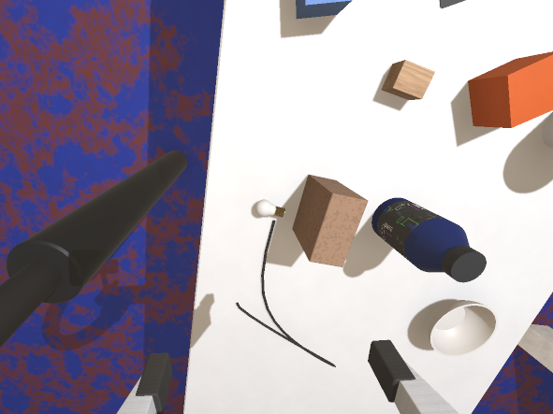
TCP correction for the block at (408,80) = Right: 16 cm; up: 12 cm
fingertips to pixel (376,276) = 32 cm
fingertips → the box at (327,220) = 17 cm
the bowl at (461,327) forward offset from the fingertips along the approach axis = 23 cm
fingertip closer (the bulb or the block at (518,91)) = The bulb
forward reach from fingertips to the block at (408,80) = 22 cm
lateral correction for the bowl = Right: 32 cm
